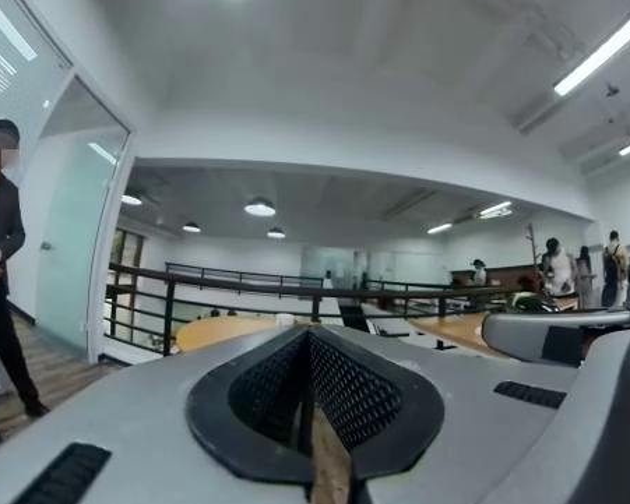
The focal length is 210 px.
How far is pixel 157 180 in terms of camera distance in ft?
14.487

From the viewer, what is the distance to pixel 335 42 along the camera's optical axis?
176.2 centimetres

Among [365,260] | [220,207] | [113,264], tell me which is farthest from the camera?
[365,260]

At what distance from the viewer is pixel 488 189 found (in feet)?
6.660

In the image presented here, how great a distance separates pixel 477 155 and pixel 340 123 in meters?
1.772

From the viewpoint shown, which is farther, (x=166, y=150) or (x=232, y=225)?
(x=232, y=225)

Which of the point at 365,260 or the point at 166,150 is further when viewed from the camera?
the point at 365,260

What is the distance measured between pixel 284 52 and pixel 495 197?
10.294 feet

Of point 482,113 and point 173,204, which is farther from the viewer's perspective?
point 173,204

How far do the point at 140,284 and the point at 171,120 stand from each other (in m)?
6.586

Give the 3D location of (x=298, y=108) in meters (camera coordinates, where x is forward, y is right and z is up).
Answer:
(1.918, -0.166, 1.522)

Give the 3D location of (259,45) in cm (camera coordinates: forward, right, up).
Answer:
(169.2, -62.4, 236.1)

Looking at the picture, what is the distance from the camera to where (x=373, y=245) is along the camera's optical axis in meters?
6.942

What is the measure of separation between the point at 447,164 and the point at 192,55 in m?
3.246

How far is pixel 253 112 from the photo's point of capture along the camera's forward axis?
186.2cm

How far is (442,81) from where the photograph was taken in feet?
6.896

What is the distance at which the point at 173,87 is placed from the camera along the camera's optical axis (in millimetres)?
1813

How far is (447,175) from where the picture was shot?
6.521ft

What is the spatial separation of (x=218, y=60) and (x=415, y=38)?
2.414m

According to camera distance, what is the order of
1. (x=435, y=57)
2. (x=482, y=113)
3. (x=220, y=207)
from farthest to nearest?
(x=220, y=207)
(x=482, y=113)
(x=435, y=57)

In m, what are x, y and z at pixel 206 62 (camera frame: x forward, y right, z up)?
(1.737, -1.309, 2.259)

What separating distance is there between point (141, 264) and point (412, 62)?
8.751 m

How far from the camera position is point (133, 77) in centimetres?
121.2
